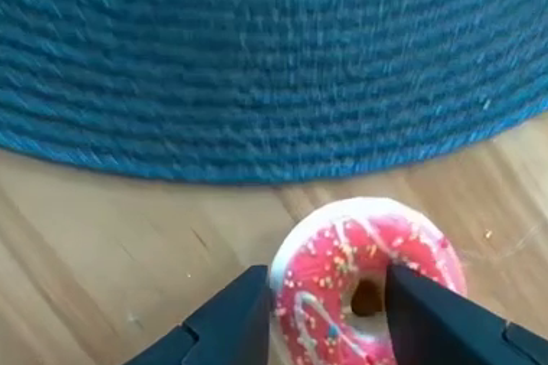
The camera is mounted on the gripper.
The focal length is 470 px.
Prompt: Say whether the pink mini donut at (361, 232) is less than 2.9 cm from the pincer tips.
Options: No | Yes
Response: Yes

